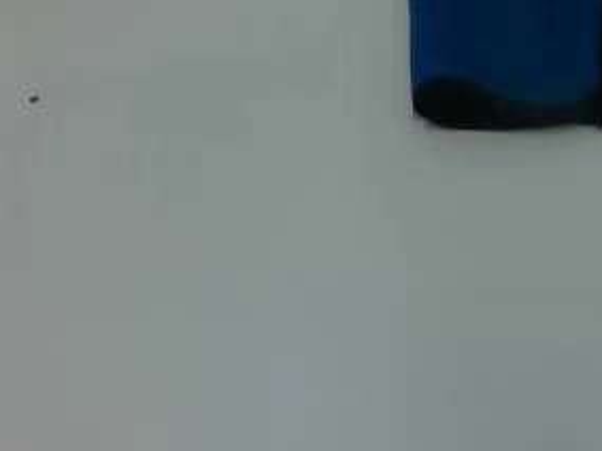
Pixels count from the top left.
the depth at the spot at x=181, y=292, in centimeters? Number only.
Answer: 53.9
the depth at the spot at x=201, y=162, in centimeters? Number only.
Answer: 57.4
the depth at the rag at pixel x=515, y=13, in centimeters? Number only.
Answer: 60.0
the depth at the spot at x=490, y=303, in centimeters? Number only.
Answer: 53.5
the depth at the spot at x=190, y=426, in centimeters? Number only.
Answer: 50.6
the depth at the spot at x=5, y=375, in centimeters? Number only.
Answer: 51.9
